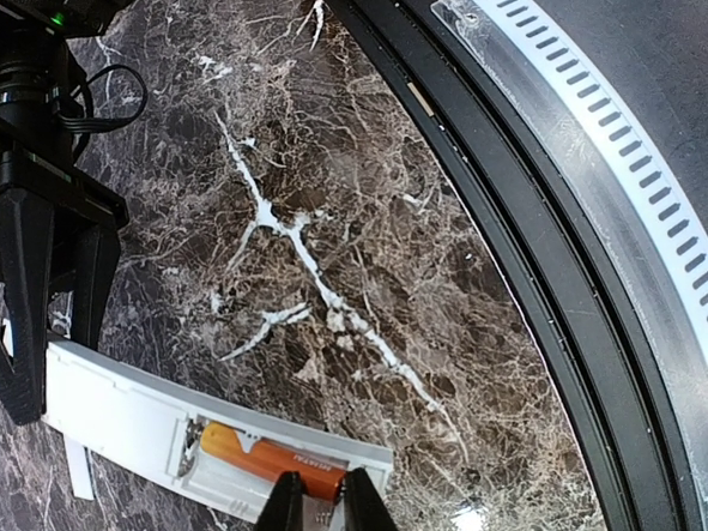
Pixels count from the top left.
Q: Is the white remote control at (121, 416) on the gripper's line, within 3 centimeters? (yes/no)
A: no
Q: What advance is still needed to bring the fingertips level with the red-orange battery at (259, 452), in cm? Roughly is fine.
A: about 1 centimeter
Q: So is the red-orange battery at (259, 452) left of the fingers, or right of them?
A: left
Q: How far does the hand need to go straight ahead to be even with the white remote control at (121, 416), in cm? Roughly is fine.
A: about 2 centimeters
